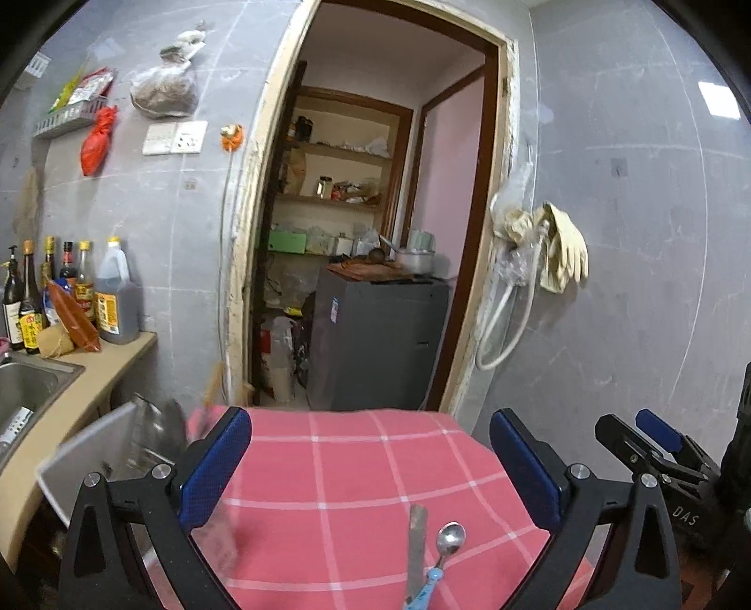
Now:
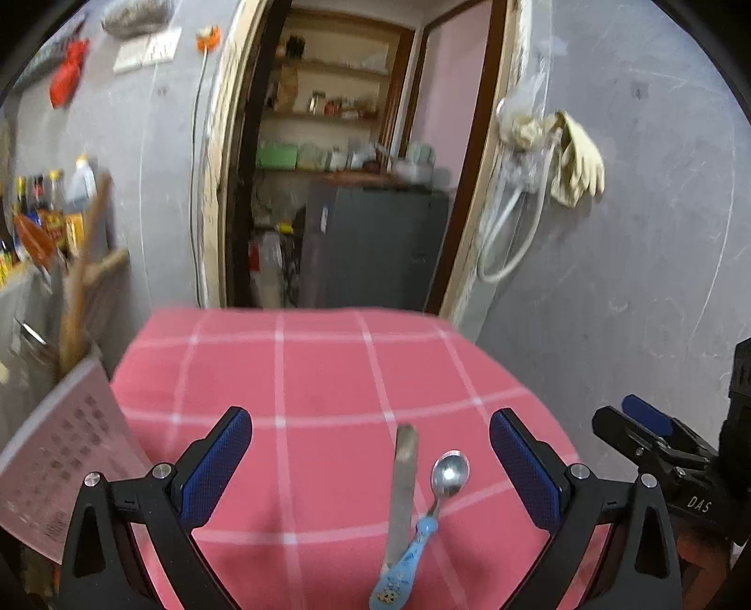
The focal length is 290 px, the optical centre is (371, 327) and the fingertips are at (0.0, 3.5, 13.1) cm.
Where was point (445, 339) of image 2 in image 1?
[447, 435]
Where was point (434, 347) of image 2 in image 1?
[439, 443]
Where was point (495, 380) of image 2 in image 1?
[487, 466]
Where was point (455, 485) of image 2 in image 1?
[455, 546]
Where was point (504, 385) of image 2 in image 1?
[494, 469]
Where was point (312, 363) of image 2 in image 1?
[342, 460]
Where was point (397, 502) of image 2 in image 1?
[413, 561]
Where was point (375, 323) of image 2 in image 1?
[389, 425]
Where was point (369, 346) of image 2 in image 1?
[386, 445]
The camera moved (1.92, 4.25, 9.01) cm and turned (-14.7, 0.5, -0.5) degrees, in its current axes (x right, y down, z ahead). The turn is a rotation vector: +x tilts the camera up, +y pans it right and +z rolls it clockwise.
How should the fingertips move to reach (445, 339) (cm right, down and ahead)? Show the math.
In image 1: (447, 435)
Lens distortion: too large to triangulate
Estimated depth ≈ 37.0 cm
Right of the camera ≈ 9.7 cm
Down from the camera ≈ 1.6 cm
Offset = (right, down, depth) - fingertips = (9.7, 1.6, 37.0) - (0.0, 3.5, 13.1) = (9.7, -1.9, 23.9) cm
Between the fingers? no
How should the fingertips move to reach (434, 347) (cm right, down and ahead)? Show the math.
In image 1: (439, 443)
Lens distortion: too large to triangulate
Estimated depth ≈ 35.4 cm
Right of the camera ≈ 7.9 cm
Down from the camera ≈ 2.5 cm
Offset = (right, down, depth) - fingertips = (7.9, 2.5, 35.4) - (0.0, 3.5, 13.1) = (7.9, -1.0, 22.3) cm
Between the fingers? no
